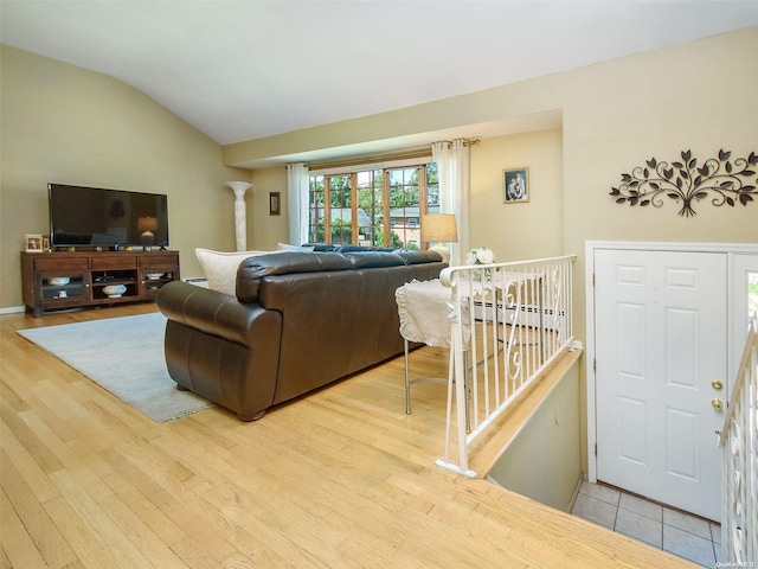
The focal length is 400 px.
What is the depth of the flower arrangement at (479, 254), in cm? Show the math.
Edge pixels: (466, 256), (494, 256)
Actual span: about 17.9 cm
Span in the image = 494 - 466 = 28 px
Distance from the camera = focal length * actual span / span in the image = 400 * 17.9 / 28 = 255.7 cm
